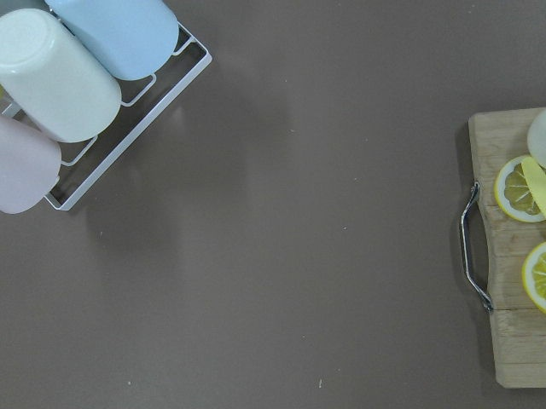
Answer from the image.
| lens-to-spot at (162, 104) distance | 16.2 inches |
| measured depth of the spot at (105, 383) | 15.5 inches |
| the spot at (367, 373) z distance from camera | 14.2 inches |
